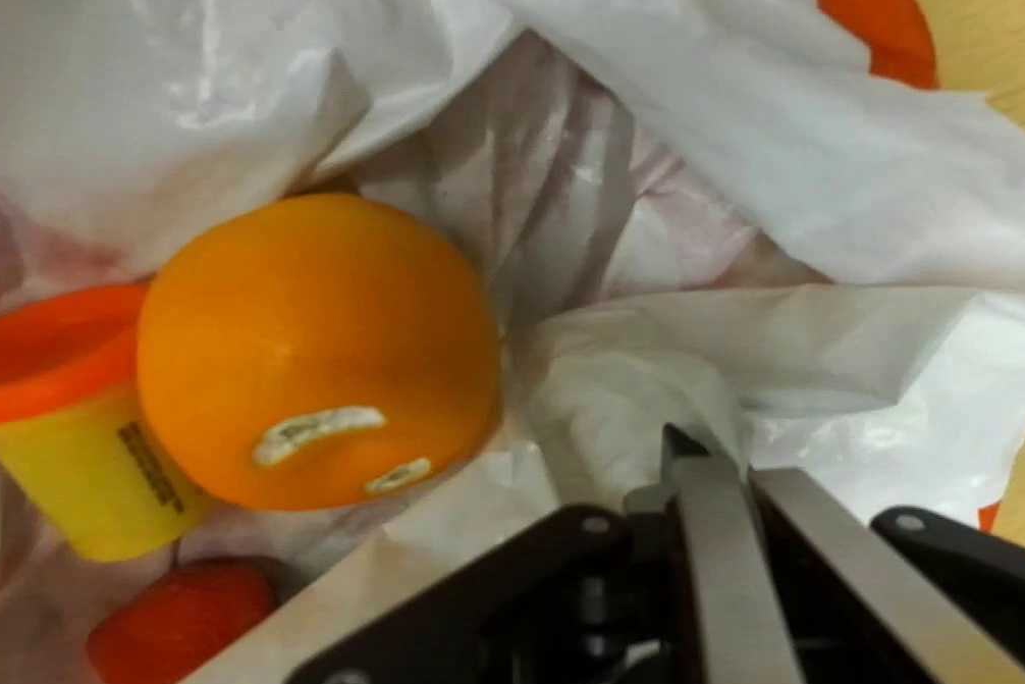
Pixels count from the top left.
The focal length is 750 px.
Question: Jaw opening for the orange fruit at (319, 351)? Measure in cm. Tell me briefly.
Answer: The estimated width of the orange fruit at (319, 351) is 7.3cm.

